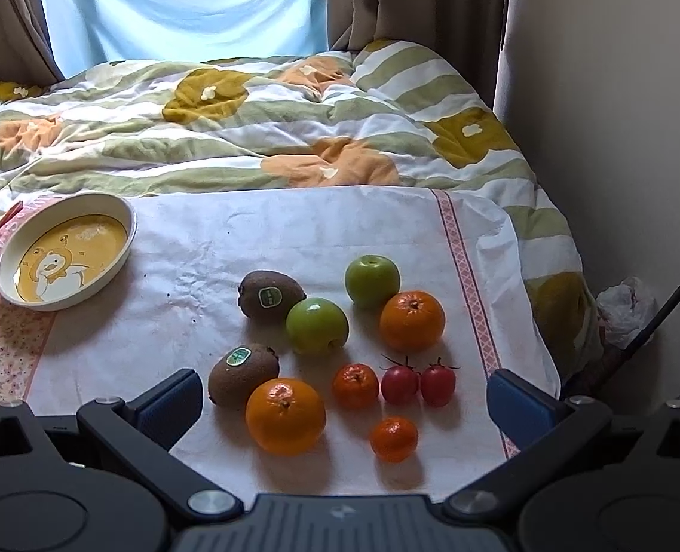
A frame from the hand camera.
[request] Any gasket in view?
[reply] No.
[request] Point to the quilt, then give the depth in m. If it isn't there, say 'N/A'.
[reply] [214, 134], 1.018 m
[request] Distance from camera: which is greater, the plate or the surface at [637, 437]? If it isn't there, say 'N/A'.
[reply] The plate.
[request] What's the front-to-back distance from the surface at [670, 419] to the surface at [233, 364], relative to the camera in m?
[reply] 0.285 m.
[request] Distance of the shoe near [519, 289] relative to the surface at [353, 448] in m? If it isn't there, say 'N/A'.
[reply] N/A
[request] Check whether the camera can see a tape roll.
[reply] No.
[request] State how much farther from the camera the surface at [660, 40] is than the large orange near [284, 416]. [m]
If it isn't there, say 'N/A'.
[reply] 0.307 m.
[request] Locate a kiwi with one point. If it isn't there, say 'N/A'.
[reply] [241, 383]
